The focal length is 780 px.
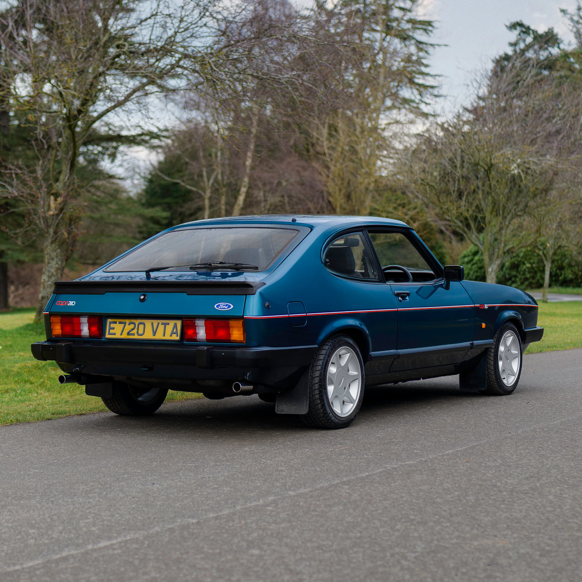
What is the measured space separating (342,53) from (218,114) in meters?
2.26

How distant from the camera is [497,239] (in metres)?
21.1

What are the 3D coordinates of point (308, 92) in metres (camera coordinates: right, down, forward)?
(0.28, -3.21, 12.54)

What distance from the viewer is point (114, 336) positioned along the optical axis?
5547 mm

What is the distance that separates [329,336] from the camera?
568cm

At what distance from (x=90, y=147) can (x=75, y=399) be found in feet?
73.4

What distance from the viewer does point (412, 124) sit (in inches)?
939

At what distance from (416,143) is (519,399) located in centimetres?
1421

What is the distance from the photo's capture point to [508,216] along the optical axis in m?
20.3

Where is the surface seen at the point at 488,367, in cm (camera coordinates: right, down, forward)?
(191, 75, 752)

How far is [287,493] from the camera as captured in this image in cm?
408

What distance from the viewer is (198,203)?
3800 cm

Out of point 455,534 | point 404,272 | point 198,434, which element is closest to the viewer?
point 455,534

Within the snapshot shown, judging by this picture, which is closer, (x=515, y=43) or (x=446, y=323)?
(x=446, y=323)

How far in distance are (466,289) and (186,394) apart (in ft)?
9.47

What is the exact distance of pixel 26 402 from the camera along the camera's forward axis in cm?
710

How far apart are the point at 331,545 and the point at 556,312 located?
68.3ft

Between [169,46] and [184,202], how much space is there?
30.1m

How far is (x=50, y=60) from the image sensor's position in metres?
12.5

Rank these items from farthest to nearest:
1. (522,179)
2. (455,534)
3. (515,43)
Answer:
(515,43)
(522,179)
(455,534)

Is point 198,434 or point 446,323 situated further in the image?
point 446,323

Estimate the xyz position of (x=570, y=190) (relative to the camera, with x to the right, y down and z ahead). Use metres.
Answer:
(7.18, -2.58, 19.91)
